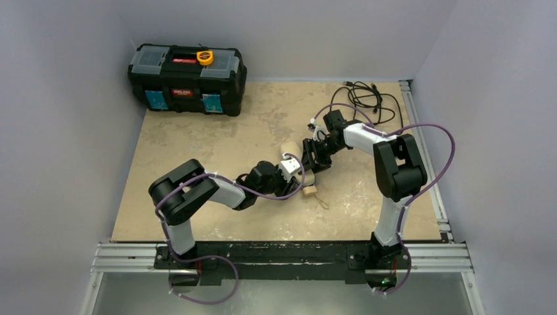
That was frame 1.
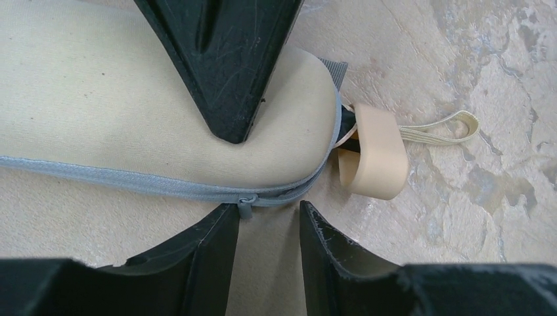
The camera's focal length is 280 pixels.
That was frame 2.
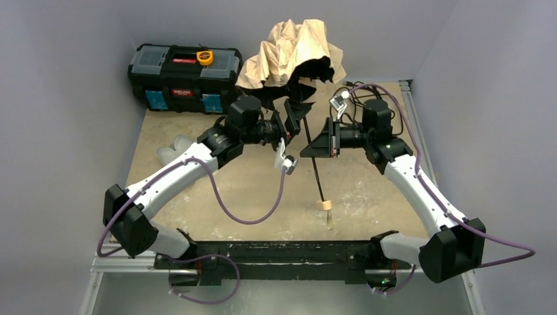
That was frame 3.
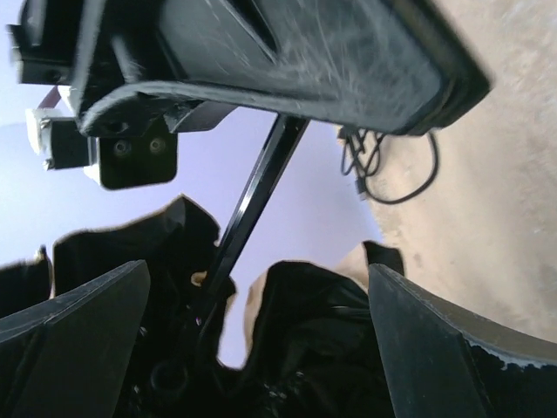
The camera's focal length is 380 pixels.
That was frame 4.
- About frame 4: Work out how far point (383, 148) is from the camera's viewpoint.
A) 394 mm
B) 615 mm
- B
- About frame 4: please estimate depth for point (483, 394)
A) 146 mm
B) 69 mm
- B
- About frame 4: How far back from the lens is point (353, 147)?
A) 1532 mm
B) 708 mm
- B
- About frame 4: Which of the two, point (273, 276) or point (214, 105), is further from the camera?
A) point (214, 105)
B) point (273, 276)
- B
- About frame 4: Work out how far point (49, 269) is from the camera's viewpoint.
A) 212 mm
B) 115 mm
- A
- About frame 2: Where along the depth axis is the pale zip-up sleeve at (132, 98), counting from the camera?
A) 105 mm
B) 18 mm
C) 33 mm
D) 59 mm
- A
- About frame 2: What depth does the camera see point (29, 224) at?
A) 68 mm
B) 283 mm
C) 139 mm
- C
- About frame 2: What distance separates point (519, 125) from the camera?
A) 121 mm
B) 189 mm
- B
